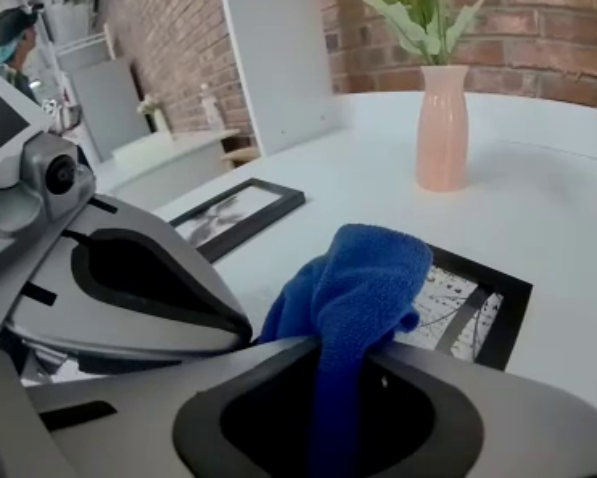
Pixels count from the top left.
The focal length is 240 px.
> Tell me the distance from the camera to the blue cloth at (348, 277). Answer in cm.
About 10.9 centimeters
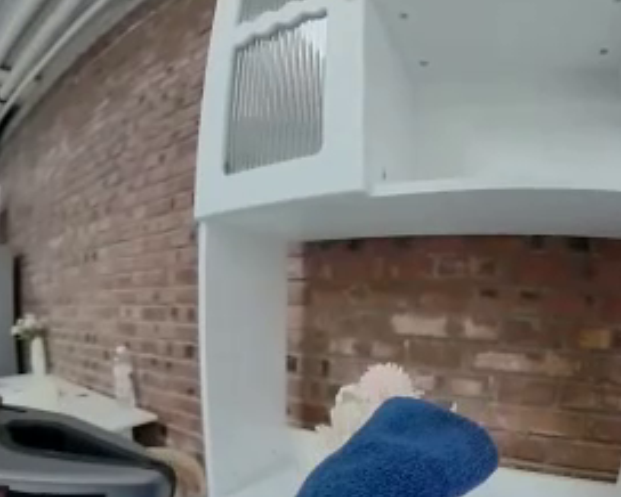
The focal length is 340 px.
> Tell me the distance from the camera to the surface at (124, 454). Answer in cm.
About 14.2 centimeters
